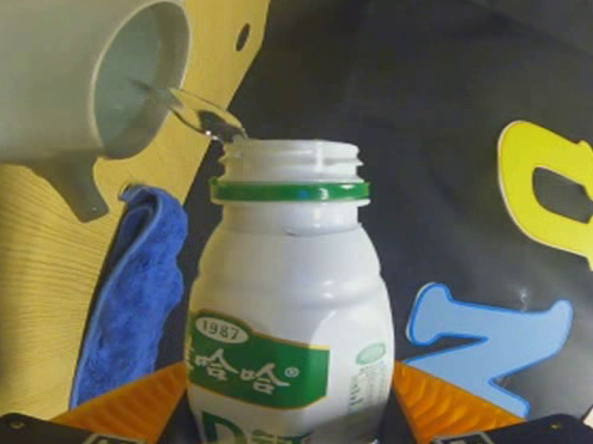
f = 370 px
Q1. Estimate depth: the surface at (115, 403).
A1. 8.8 cm

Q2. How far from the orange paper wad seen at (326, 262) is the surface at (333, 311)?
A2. no orange paper wad in view

Q3. Where in the image do you see a green label, and how far from the camera (in centimeters)?
A3. (289, 353), 7.8 cm

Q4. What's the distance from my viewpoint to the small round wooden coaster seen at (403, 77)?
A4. not found

Q5. how far is the surface at (234, 347) from the surface at (236, 304) in real life
A5. 1.2 cm

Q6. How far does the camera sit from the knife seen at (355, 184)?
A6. knife not visible

